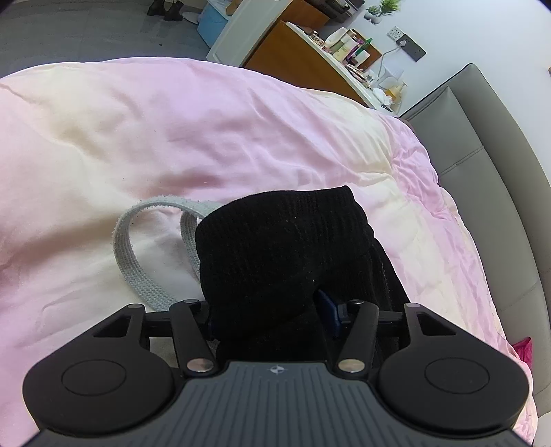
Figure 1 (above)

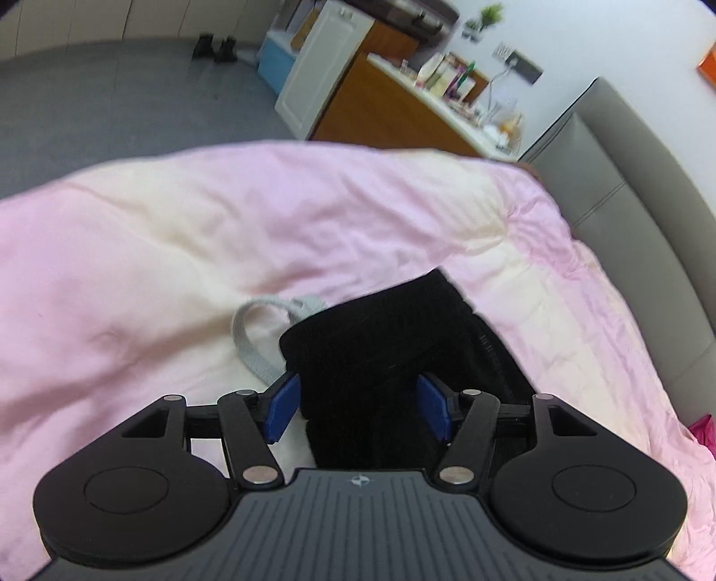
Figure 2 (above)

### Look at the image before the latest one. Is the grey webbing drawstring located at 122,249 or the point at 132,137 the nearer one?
the grey webbing drawstring located at 122,249

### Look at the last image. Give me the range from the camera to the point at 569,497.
4.6 cm

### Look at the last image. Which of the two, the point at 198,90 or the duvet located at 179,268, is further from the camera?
the point at 198,90

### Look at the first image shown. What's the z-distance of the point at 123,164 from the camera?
14.9 cm

